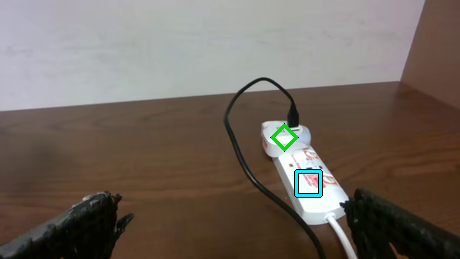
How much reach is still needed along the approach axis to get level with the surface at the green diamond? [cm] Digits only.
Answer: 23.2
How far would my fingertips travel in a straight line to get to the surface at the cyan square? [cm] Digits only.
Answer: 22.3
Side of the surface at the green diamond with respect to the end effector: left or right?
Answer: right
